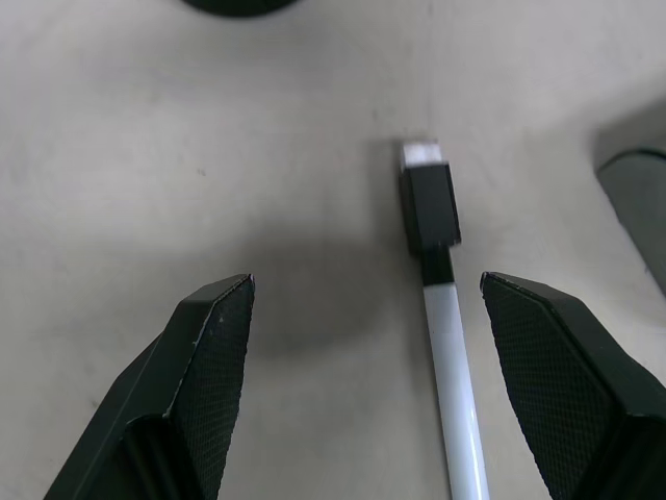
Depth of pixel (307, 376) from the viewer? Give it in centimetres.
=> 11.6 cm
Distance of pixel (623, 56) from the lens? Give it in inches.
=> 5.6 in
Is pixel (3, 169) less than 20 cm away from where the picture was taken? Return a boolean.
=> True
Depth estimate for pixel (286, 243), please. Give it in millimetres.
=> 121 mm
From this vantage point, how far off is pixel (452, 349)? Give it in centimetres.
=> 11.5 cm
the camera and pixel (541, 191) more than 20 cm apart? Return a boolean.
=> False
